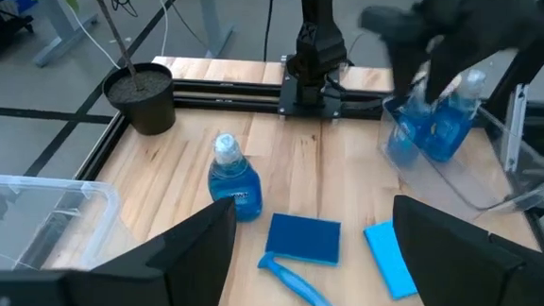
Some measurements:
(1) In the camera image, which way does the gripper travel when it goes straight from the soap bottle at pixel <410, 132> over to the dark blue rectangular sponge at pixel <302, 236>: right or left?
[A] left
[B] right
Solution: [A]
(2) Putting the soap bottle at pixel <410, 132> and the dark blue rectangular sponge in a lunchbox without changing their sideways order in the image, on which side does the soap bottle at pixel <410, 132> end up: left or right?
[A] left
[B] right
Solution: [B]
(3) Ranked by vertical place in the image, with rank 1 nearest the top edge, which of the soap bottle at pixel <410, 132> or the dark blue rectangular sponge has the higher-numbered rank?
[A] the dark blue rectangular sponge
[B] the soap bottle
Solution: [A]
